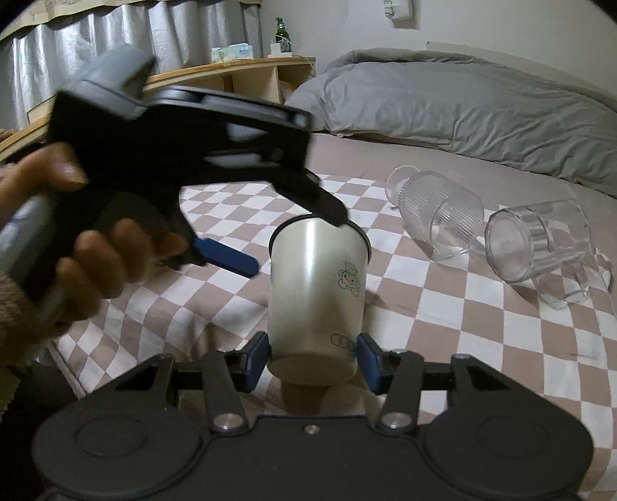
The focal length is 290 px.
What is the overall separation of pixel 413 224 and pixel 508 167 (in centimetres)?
70.5

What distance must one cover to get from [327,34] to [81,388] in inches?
61.86

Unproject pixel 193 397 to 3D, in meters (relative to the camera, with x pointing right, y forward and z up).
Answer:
(-0.081, 0.166, -0.087)

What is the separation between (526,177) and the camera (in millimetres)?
651

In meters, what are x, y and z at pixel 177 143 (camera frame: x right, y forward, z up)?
(-0.056, 0.100, 0.050)

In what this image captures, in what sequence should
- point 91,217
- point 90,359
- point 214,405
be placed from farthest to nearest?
point 90,359 → point 91,217 → point 214,405

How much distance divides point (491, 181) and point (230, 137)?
0.74 m

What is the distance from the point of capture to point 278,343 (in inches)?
5.34

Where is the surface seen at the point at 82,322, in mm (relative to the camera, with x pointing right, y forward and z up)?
(-316, 290, -75)

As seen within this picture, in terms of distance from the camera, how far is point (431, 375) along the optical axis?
8.4cm

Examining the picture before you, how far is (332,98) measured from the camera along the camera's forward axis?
2.992ft

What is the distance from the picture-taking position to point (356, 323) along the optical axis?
0.15m

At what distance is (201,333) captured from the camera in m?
0.23

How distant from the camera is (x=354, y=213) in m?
0.36

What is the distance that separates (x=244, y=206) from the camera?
41.2 cm

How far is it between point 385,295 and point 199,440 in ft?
0.72

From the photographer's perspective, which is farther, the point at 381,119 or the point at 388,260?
the point at 381,119

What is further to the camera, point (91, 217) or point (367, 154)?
point (367, 154)

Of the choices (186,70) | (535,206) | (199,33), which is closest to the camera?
(535,206)

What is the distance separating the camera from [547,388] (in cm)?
14.8

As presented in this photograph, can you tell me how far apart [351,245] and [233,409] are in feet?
0.40

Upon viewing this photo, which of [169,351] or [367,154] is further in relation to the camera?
[367,154]

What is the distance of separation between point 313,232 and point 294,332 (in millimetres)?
60
